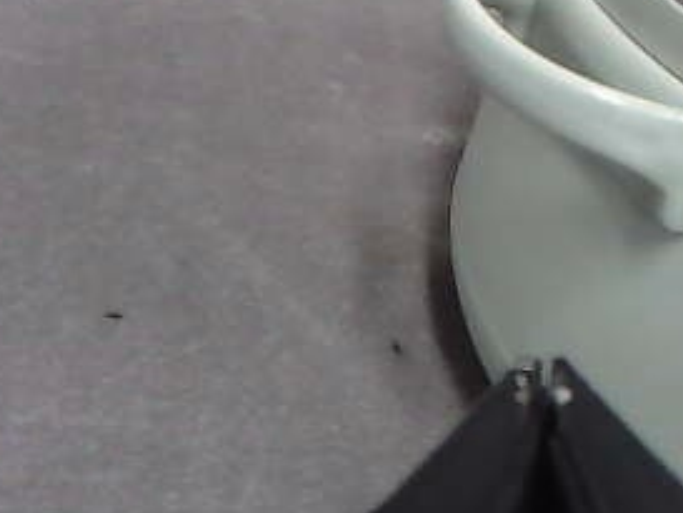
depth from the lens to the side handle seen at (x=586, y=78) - 22.2 cm
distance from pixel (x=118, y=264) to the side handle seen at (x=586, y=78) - 15.3 cm
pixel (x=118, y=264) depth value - 32.5 cm
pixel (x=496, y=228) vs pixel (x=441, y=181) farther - pixel (x=441, y=181)
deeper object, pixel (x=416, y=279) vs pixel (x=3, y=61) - pixel (x=3, y=61)
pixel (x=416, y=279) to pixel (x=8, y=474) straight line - 12.4 cm
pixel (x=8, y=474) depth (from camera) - 26.7 cm
